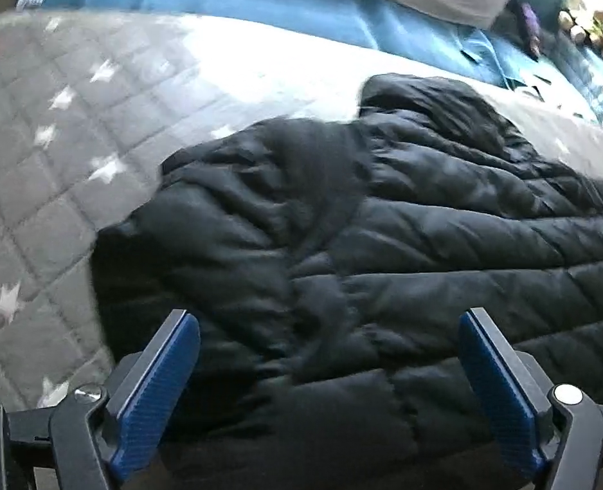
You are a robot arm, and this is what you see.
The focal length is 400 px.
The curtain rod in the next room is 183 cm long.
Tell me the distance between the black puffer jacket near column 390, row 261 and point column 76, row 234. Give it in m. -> 0.234 meters
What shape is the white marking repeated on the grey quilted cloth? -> Star
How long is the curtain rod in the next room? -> 183 cm
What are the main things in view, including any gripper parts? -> Black puffer jacket, grey quilted cloth, blue fabric, gripper fingers
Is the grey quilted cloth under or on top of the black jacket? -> Under
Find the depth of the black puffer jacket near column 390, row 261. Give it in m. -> 0.217 meters
